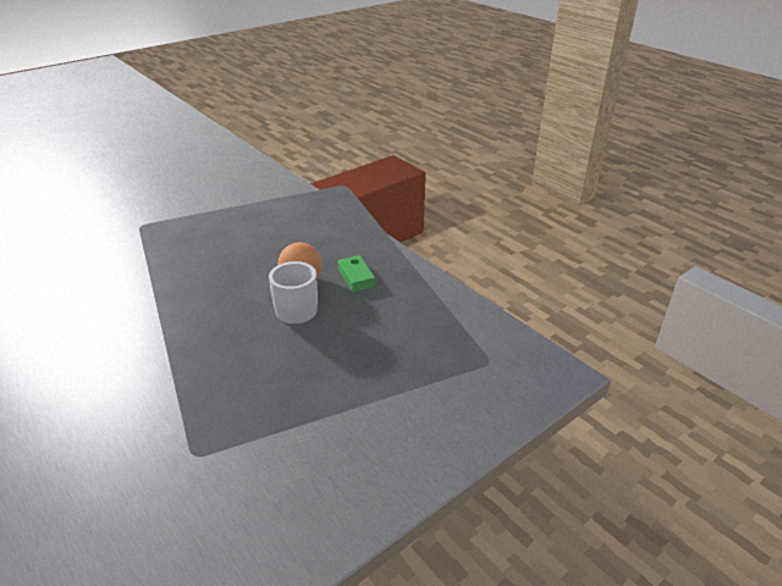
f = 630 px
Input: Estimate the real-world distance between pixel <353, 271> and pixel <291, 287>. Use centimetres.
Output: 14 centimeters
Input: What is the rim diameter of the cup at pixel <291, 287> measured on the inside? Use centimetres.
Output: 6 centimeters
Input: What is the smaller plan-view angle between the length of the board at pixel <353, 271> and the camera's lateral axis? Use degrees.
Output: 67°
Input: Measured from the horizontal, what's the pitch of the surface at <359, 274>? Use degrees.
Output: 1°
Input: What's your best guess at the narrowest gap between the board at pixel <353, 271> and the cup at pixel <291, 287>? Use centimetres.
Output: 6 centimeters
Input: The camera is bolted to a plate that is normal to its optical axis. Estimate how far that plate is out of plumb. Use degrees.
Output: 37°
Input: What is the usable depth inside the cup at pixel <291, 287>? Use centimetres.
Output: 6 centimeters
